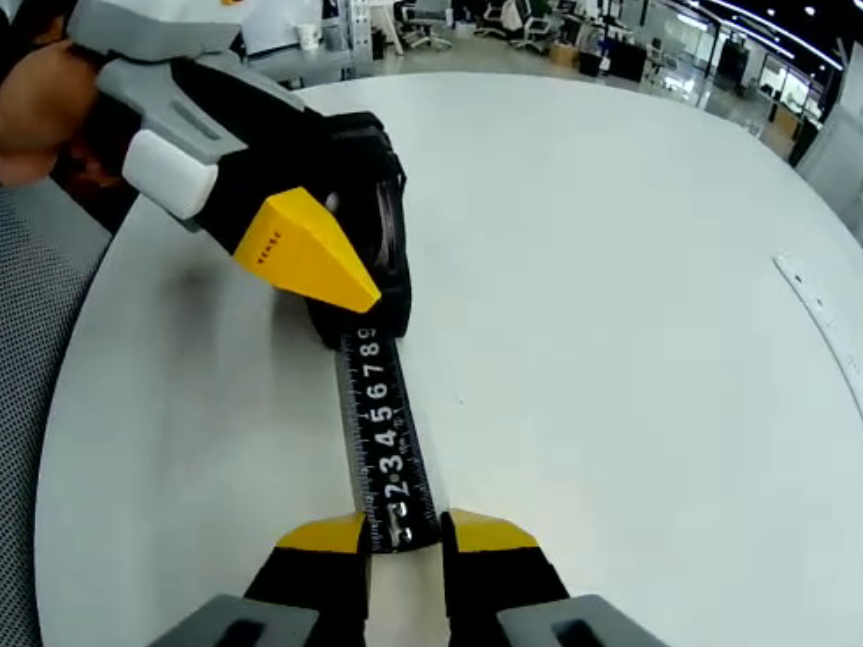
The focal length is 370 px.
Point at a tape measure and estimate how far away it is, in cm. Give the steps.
Location: (384, 447)
Edges: (349, 448), (415, 432)
Size in the image = √((415 - 349)² + (448 - 432)²) = 68 px
True size ≈ 2.4 cm
Distance from the camera = focal length × true size / size in the image = 370 × 2.4 / 68 = 13.1 cm
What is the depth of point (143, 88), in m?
0.087
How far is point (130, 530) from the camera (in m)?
0.118
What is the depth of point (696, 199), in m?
0.252
